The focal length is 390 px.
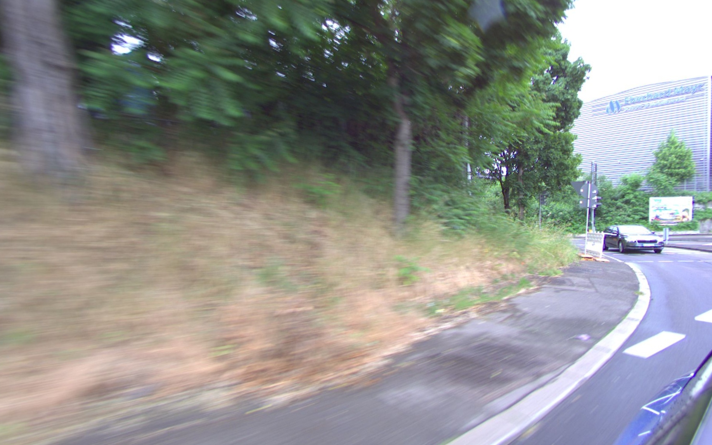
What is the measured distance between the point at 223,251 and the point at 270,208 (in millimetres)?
923

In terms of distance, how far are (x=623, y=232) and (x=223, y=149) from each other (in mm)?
22451

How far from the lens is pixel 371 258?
20.1 ft

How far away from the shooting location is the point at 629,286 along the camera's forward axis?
899 centimetres

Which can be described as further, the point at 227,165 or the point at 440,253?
the point at 440,253

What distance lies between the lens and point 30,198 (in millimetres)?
4044

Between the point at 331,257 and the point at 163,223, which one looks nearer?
the point at 163,223

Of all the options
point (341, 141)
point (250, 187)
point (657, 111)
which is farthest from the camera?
point (657, 111)

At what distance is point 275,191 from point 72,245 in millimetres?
3233

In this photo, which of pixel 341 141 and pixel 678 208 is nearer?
pixel 341 141

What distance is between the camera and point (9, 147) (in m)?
3.81

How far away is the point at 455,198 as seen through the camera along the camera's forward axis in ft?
30.3

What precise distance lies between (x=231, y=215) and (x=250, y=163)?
3.19 feet

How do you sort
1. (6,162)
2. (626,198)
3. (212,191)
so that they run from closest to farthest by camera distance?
(6,162), (212,191), (626,198)

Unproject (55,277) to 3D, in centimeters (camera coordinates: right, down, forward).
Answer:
(-278, 49, 350)

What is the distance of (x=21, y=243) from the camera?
140 inches

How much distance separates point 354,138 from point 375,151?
1.12 m

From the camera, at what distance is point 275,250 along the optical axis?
5407 millimetres

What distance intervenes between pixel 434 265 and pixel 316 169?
3065mm

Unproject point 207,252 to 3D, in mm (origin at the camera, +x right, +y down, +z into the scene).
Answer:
(-1833, 352, 4702)

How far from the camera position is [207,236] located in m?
4.95

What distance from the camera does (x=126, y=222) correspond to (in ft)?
14.7

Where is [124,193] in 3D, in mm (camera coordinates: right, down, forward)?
(-2970, -352, 4849)
